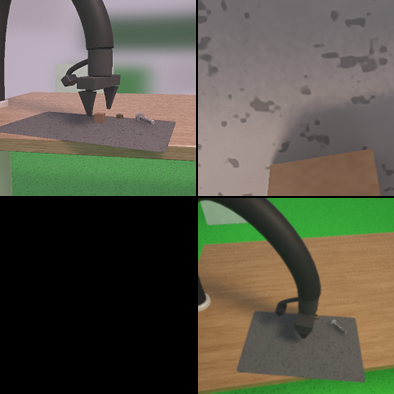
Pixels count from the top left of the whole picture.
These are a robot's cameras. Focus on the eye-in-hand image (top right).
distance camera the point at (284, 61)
103 millimeters.
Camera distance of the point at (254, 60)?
103 millimeters.
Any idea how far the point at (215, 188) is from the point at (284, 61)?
36 millimeters.
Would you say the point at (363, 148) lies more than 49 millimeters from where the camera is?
Yes.
